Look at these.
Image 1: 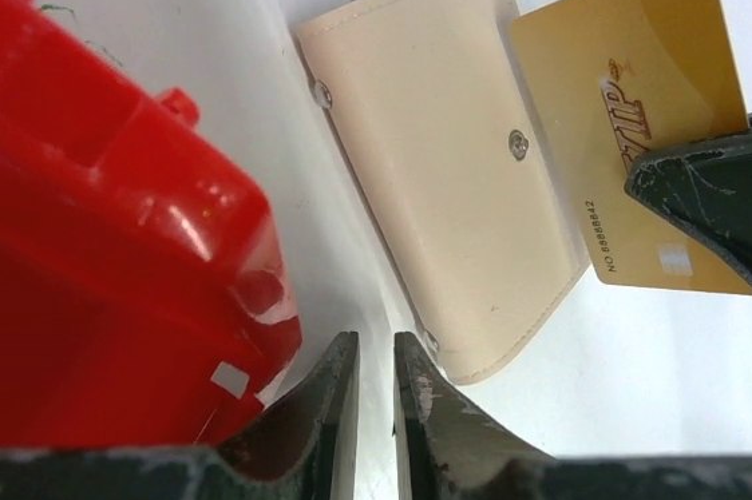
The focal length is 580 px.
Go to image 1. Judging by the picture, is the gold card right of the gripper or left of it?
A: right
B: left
A
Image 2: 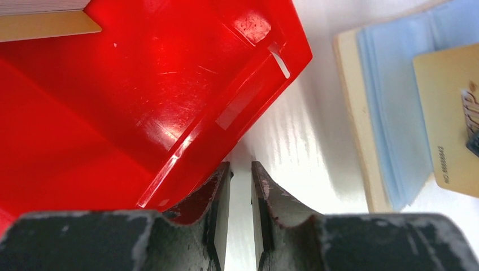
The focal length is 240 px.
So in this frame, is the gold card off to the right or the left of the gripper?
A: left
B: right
B
